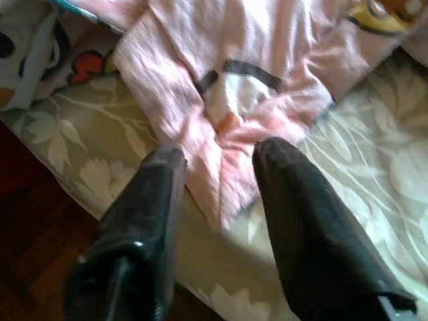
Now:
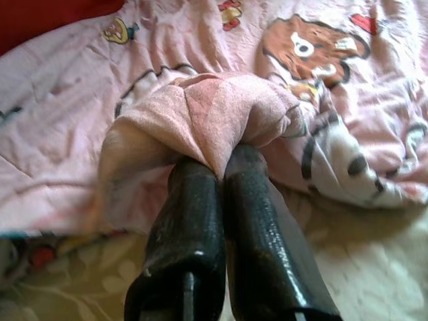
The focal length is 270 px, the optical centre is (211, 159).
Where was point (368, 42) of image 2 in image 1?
out of view
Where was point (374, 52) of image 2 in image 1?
out of view
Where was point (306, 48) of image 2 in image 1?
out of view
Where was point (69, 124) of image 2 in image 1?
out of view
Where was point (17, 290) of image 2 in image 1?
[54, 100]
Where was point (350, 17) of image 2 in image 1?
out of view
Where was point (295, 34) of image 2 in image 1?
out of view
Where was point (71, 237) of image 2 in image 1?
hidden
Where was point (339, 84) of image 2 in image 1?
out of view
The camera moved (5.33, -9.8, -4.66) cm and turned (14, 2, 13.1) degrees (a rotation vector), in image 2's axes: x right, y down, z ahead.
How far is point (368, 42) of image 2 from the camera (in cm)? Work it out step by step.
In image 1: out of view, so can't triangulate
Depth ≈ 47.6 cm
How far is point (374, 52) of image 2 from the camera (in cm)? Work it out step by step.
In image 1: out of view, so can't triangulate
Depth ≈ 45.7 cm
